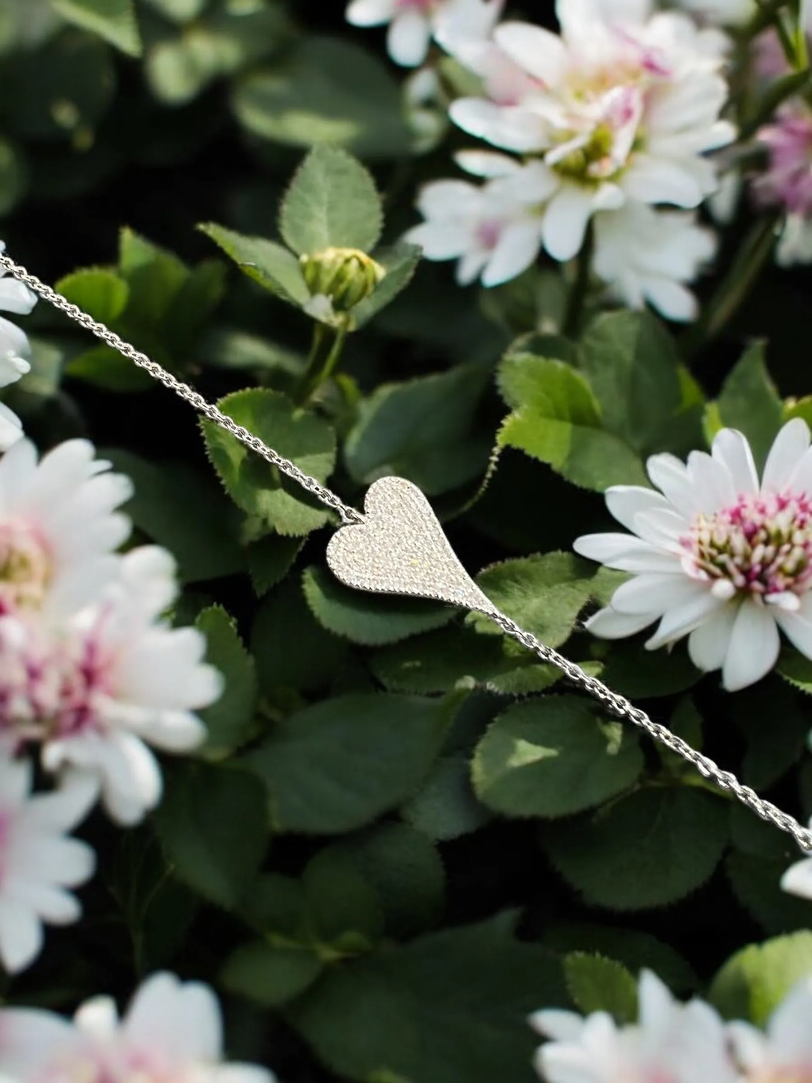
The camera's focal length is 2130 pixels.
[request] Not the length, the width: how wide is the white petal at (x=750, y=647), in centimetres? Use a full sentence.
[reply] The true width of the white petal at (x=750, y=647) is 0.6 cm.
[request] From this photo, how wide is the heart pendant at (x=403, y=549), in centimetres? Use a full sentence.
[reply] The true width of the heart pendant at (x=403, y=549) is 1.3 cm.
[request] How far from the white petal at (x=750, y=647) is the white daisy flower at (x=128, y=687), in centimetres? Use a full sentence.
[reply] The straight-line distance between the white daisy flower at (x=128, y=687) and the white petal at (x=750, y=647) is 7.4 cm.
